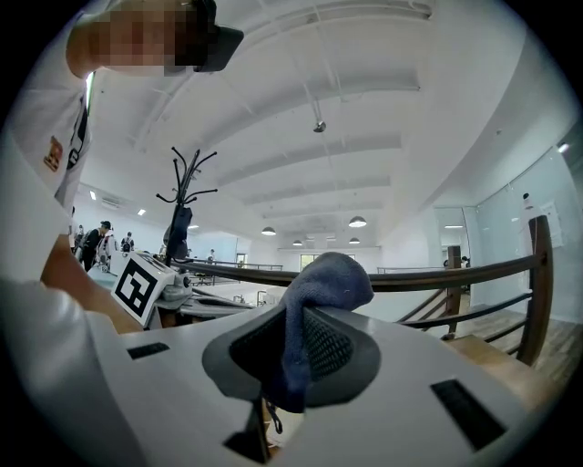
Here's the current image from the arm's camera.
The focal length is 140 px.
Given pixel [352, 212] and the cloth at [322, 278], return the one farther from the camera. Tell me briefly.
Answer: Pixel [352, 212], by depth.
Which has the lower depth value, pixel [338, 189] or pixel [363, 284]? Tell me briefly.
Answer: Pixel [363, 284], it seems.
what is distance of pixel [315, 305] to the camera
Tell me briefly.
Answer: It's 10 cm away.
What is the depth value of pixel [354, 223]? Tell me briefly.
Answer: Somewhere near 461 cm.
Which is nearest the camera out of pixel [309, 193] and pixel [324, 237]? Tell me briefly.
Answer: pixel [309, 193]
What distance is there between the cloth at [322, 278] and pixel [309, 193]? Tell me briefly.
Answer: I'd say 540 cm.
